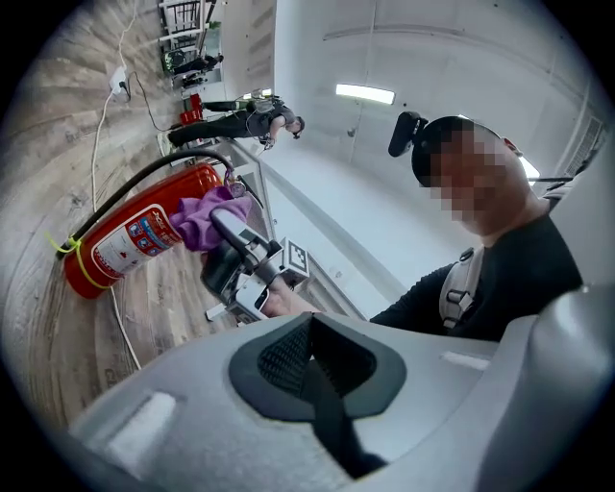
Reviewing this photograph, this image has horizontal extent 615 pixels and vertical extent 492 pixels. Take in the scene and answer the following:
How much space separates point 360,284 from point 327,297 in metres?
0.745

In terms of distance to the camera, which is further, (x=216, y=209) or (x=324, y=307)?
(x=324, y=307)

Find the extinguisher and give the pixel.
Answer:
(135, 235)

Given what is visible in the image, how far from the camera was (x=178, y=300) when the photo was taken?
0.498 meters

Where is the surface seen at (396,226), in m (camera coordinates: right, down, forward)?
(1.178, -0.234, 1.815)

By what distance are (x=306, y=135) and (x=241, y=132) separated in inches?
115.94

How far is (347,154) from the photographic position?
9.247 feet

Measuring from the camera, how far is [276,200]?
218.8cm

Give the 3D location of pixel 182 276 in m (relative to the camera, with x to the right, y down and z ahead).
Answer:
(-0.700, 0.180, 0.638)

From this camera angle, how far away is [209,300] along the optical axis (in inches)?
33.35

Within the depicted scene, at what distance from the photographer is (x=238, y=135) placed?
3.960 ft

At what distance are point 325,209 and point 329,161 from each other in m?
1.652

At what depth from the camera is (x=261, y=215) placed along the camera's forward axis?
1.347m

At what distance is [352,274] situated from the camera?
4.882 ft

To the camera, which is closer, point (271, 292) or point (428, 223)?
point (271, 292)

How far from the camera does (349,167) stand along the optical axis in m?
2.782

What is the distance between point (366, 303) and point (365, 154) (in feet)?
8.878
